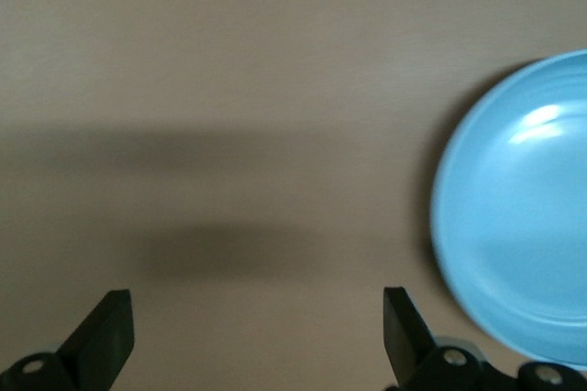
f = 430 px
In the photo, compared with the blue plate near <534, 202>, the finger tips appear lower.
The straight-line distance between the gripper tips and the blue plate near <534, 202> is 20.6 cm.
